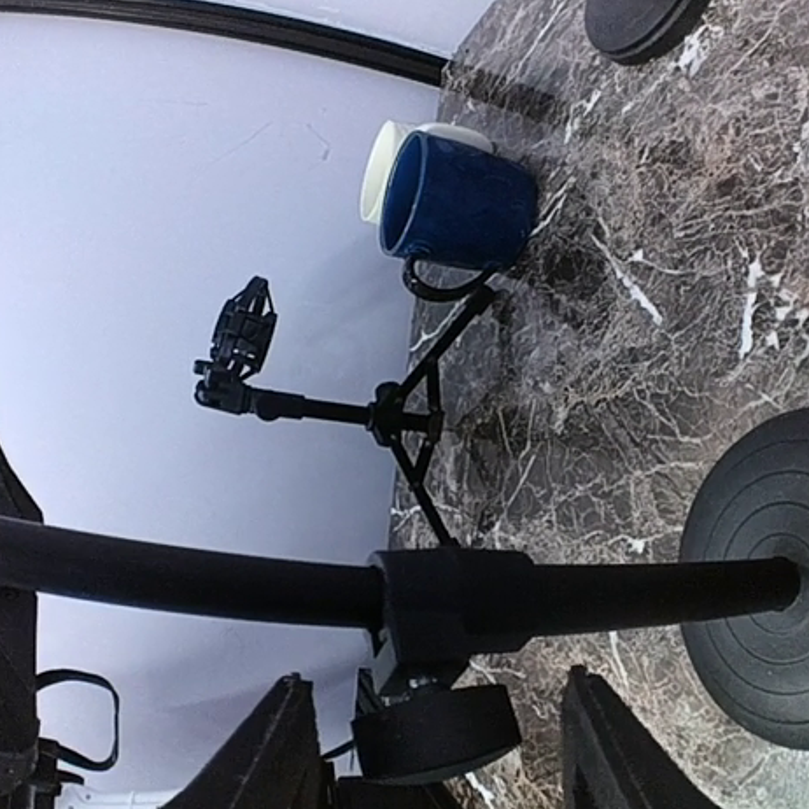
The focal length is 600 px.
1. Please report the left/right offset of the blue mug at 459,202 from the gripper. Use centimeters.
It comes to 1.2 cm right.
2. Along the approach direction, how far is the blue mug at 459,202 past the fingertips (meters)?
Still 0.318 m.
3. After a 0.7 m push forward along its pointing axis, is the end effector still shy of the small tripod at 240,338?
No.
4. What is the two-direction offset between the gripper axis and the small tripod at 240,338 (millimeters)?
The gripper should go 154 mm left and 61 mm down.
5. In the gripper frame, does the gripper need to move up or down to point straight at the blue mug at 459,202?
For pointing at the blue mug at 459,202, the required vertical shift in the gripper's own frame is up.
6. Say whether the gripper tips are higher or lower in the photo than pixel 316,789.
The gripper tips are higher in the photo.
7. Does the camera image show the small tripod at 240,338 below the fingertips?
No.
